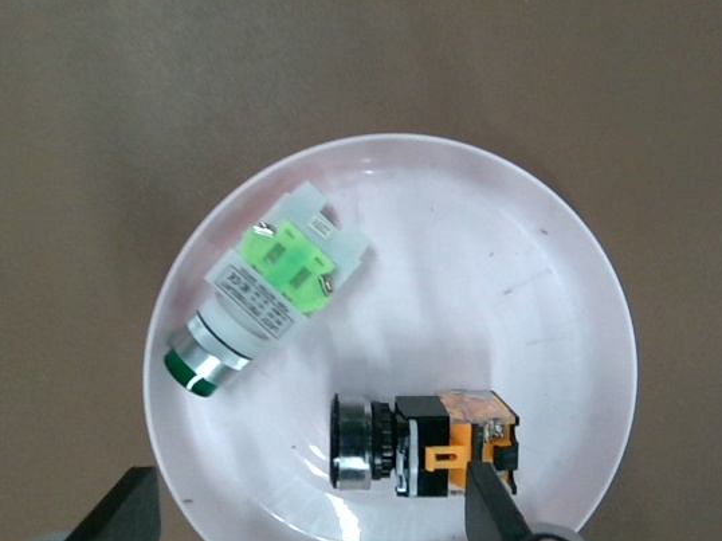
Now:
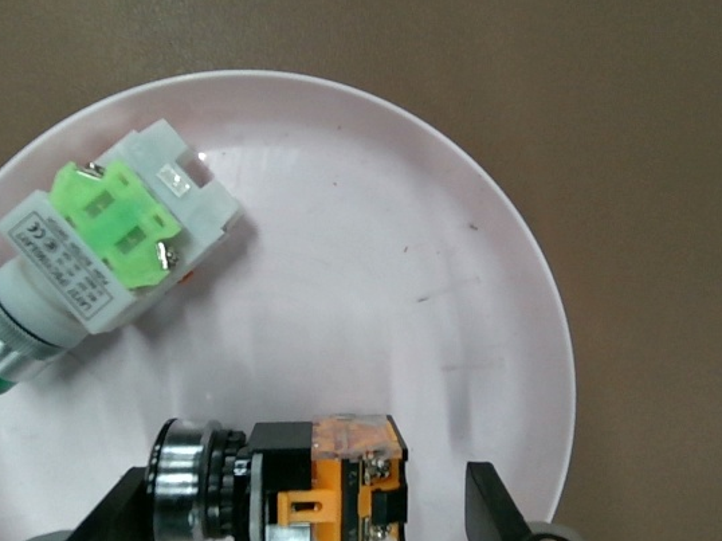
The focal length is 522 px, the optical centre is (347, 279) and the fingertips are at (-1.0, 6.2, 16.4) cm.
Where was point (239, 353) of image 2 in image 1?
[372, 346]
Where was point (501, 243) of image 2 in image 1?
[567, 243]
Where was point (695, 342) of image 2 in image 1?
out of view
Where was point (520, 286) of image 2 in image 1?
[585, 275]
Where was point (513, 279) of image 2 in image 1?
[579, 270]
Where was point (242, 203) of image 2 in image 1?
[367, 235]
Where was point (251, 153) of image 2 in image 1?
[365, 193]
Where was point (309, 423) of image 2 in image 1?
[435, 396]
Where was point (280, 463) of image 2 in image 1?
[427, 426]
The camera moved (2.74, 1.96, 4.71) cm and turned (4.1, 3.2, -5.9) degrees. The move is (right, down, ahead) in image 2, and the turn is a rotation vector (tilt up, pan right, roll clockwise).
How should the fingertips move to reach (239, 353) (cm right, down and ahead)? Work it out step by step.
Match in image 1: (372, 346)
Lens distortion: small
Without the rotation = (372, 346) rotated by (-4.1, -3.2, 5.9) degrees = (334, 385)
Shift in x = 334 - 239 = 95 px
Pixels from centre = 334 - 347 = -13 px
Depth = (focal length * move right - pixels from centre * move ahead) / shift = (522 * 2.74 - (-13) * 4.71) / 95 = (1430.28 - (-61.23)) / 95 = 1491.51 / 95 = 15.7 cm
Right of the camera = (x - centre x) * depth / focal length = (239 - 347) * 15.7 / 522 = -3.2 cm
Down from the camera = (y - centre y) * depth / focal length = (353 - 279) * 15.7 / 522 = 2.2 cm
Offset = (right, down, depth) - fingertips = (-3.2, 2.2, 15.7) - (-1.0, 6.2, 16.4) = (-2.2, -4.0, -0.7) cm
Would the fingertips close on that exact spot? no
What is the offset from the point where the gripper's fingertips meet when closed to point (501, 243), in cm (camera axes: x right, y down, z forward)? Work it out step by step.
Match in image 1: (567, 243)
Lens distortion: small
Without the rotation = (567, 243) rotated by (-4.1, -3.2, 5.9) degrees = (534, 302)
Shift in y = 302 - 243 = 59 px
Pixels from centre = 302 - 279 = 23 px
Depth = (focal length * move down - pixels from centre * move ahead) / shift = (522 * 1.96 - 23 * 4.71) / 59 = (1023.12 - 108.33) / 59 = 914.79 / 59 = 15.5 cm
Right of the camera = (x - centre x) * depth / focal length = (501 - 347) * 15.5 / 522 = 4.6 cm
Down from the camera = (y - centre y) * depth / focal length = (243 - 279) * 15.5 / 522 = -1.1 cm
Offset = (right, down, depth) - fingertips = (4.6, -1.1, 15.5) - (-1.0, 6.2, 16.4) = (5.6, -7.3, -0.9) cm
Would the fingertips close on that exact spot? no
